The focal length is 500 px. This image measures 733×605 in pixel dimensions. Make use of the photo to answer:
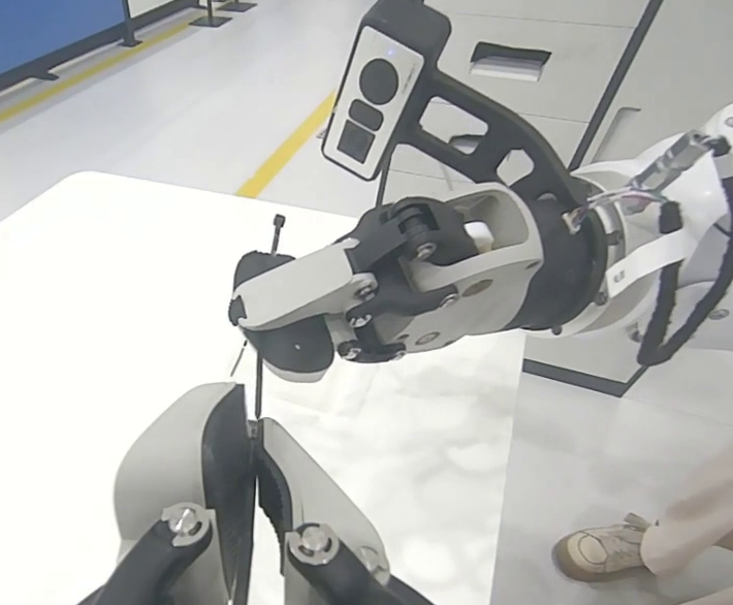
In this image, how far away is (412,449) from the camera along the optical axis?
1.078 ft

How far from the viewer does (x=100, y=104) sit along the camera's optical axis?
2.12 meters

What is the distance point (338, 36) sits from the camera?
116.76 inches

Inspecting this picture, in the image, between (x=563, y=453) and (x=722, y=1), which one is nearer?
(x=722, y=1)

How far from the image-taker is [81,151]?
179.9cm

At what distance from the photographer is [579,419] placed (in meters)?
1.22

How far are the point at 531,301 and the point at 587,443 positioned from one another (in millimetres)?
1068

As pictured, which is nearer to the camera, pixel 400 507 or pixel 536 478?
pixel 400 507

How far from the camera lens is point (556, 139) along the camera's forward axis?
3.315 feet

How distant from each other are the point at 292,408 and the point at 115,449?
136 mm

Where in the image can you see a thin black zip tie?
(260, 383)

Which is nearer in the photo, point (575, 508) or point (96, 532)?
point (96, 532)

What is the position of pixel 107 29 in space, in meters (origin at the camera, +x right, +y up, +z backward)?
(-1.369, 1.429, -2.604)

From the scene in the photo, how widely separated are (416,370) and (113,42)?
3021 mm

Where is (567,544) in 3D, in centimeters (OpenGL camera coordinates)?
(38.2, -46.0, -91.6)

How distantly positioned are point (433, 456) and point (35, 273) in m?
0.41

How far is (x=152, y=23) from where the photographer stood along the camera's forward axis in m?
2.90

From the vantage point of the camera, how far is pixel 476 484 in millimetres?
314
